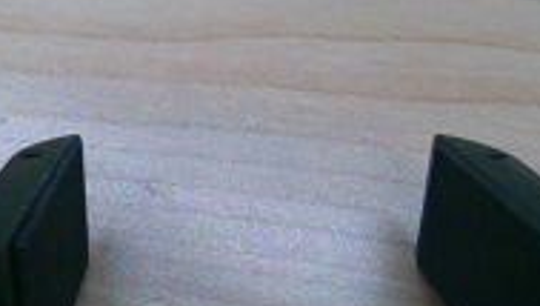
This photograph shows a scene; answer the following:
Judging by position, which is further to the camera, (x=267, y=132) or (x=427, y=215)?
(x=267, y=132)

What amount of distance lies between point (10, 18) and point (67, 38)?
0.01 meters

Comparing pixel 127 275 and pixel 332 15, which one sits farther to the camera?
pixel 332 15

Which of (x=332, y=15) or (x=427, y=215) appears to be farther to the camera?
(x=332, y=15)

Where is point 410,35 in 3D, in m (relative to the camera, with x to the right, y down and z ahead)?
(0.030, -0.025, 0.138)

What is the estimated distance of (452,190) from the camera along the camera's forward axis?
0.09m

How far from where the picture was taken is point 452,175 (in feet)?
0.29

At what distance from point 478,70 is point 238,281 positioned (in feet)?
0.23

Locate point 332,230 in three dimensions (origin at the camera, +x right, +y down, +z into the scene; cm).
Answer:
(1.1, 1.4, 11.4)

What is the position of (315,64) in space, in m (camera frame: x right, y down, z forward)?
(0.009, -0.018, 0.132)

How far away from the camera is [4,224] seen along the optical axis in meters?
0.07

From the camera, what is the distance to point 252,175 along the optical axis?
0.12 m

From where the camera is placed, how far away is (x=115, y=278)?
0.348ft

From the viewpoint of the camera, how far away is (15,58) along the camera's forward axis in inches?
4.99

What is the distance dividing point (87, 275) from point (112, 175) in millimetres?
20

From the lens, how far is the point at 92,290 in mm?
105

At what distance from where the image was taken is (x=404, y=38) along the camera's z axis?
0.451 ft

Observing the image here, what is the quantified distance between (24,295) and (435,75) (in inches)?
3.82

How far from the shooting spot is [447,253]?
0.295ft

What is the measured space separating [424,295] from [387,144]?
0.03 m

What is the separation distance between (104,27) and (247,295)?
0.07 m
